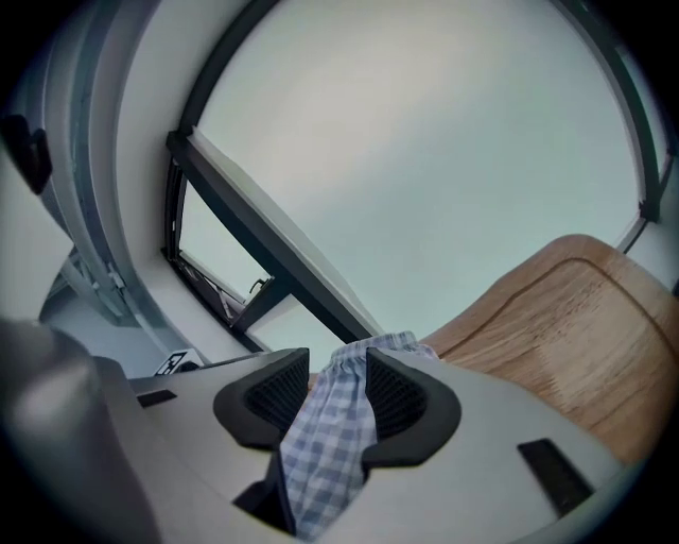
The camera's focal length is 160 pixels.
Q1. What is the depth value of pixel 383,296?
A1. 612 millimeters.

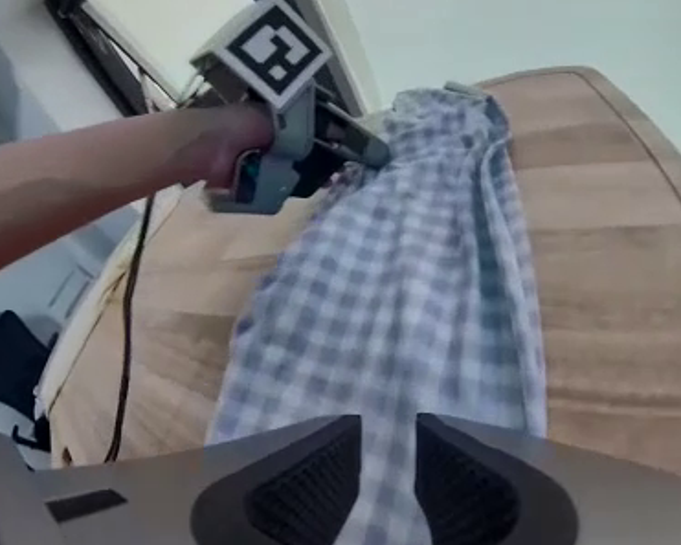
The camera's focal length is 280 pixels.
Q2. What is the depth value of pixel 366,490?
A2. 114 millimeters.

